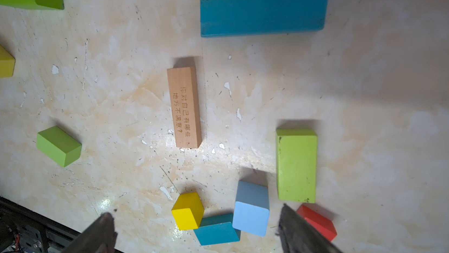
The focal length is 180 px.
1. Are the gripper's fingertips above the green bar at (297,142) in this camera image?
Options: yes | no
no
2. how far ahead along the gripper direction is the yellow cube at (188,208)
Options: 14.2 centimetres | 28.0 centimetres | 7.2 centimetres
7.2 centimetres
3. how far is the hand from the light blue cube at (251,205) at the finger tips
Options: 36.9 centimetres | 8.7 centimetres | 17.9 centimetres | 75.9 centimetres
8.7 centimetres
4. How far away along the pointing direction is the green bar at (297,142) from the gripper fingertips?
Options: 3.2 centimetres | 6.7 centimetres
6.7 centimetres
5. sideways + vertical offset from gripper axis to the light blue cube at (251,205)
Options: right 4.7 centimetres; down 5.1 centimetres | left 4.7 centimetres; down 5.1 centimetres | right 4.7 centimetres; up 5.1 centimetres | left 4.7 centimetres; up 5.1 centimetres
right 4.7 centimetres; down 5.1 centimetres
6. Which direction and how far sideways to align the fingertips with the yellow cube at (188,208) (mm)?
left 12 millimetres
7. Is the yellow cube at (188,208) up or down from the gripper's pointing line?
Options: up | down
down
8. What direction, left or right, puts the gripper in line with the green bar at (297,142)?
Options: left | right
right
